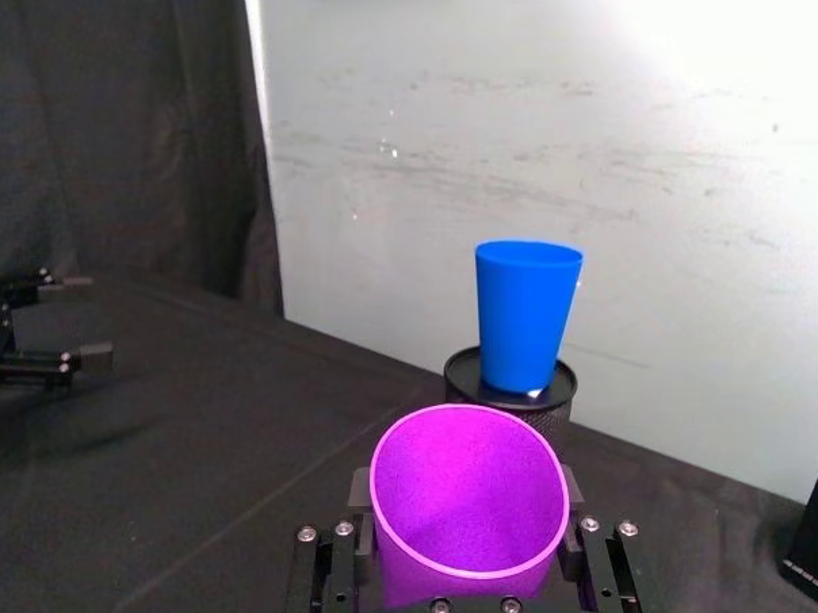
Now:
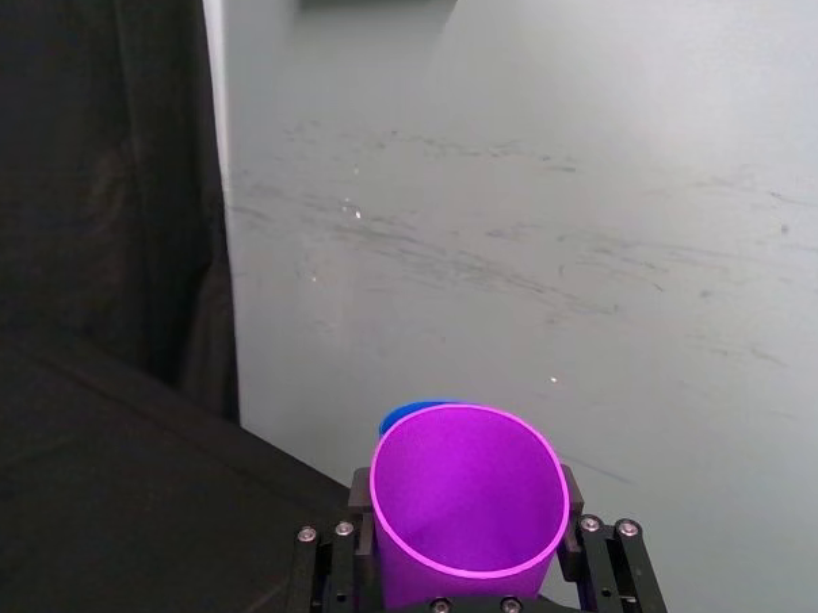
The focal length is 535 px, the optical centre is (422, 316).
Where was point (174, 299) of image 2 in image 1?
[227, 243]
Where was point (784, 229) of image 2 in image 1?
[775, 128]
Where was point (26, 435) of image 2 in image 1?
[143, 336]
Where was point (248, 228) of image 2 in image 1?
[290, 175]
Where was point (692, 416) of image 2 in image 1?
[700, 301]
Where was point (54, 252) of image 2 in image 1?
[128, 199]
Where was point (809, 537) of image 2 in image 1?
[800, 394]
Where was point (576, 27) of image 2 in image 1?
out of view
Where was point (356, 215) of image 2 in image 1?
[393, 154]
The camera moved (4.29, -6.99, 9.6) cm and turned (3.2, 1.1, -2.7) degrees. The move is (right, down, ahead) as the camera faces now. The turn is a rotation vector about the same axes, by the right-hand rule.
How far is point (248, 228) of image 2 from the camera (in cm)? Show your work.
Same point in image 1: (290, 175)
Lens distortion: small
With the camera's turn undone = (290, 175) rotated by (-3.2, -1.1, 2.7) degrees = (287, 200)
Parallax in x = 287 - 248 = 39 px
Pixels from centre = 287 - 422 = -135 px
Depth = (focal length * move right - pixels from centre * move ahead) / parallax = (535 * 4.29 - (-135) * 9.6) / 39 = (2295.15 - (-1296)) / 39 = 3591.15 / 39 = 92.1 cm
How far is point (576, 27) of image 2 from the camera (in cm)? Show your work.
Same point in image 1: out of view, so can't triangulate
Depth: about 53.1 cm
